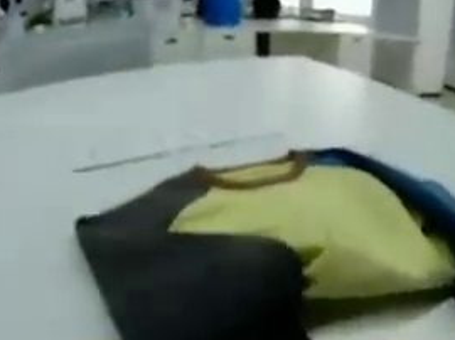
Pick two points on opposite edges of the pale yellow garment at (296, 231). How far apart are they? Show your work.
True span ≈ 19.9 cm
Endpoints: (174, 231), (422, 231)
Span in the image = 422 − 174 = 248 px
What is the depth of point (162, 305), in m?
0.201
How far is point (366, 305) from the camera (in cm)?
23.8
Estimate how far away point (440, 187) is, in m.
0.311
